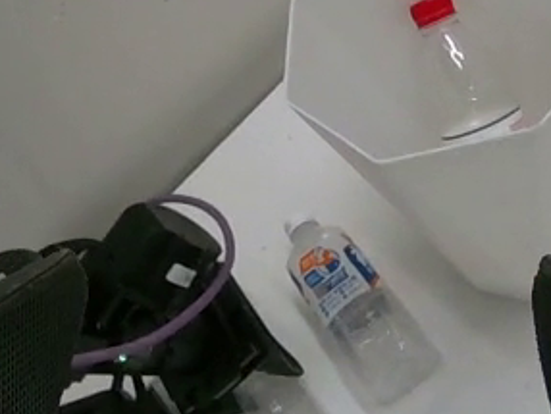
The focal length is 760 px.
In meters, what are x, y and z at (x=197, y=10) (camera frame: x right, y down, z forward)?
(-0.084, -0.214, 0.824)

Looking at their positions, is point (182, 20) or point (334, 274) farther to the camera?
point (182, 20)

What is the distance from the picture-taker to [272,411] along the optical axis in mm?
691

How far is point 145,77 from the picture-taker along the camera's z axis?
83.8 centimetres

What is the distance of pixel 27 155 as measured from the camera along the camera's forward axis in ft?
2.653

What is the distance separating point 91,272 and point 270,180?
336mm

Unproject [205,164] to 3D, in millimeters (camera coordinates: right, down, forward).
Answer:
(-80, -50, 886)

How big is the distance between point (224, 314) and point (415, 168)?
24.7 cm

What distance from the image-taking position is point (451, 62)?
0.564 m

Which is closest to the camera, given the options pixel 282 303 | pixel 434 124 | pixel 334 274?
pixel 434 124

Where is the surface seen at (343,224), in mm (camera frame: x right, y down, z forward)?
(69, 17, 752)

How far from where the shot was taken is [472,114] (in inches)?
23.25

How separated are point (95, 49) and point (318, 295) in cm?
34.9

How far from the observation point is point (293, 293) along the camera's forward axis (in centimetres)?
74.2

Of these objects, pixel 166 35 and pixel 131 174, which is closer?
pixel 166 35

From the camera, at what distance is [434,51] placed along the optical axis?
0.561 metres

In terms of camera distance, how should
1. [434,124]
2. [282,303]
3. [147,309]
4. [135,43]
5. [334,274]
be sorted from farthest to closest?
[135,43]
[282,303]
[334,274]
[434,124]
[147,309]

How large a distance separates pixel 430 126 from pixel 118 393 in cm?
33.1

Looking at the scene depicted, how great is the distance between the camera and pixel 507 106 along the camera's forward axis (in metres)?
0.582

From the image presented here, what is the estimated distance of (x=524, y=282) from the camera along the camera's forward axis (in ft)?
1.876

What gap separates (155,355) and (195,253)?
3.26 inches

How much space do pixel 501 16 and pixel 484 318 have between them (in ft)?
0.839

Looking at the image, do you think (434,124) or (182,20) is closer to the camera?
(434,124)
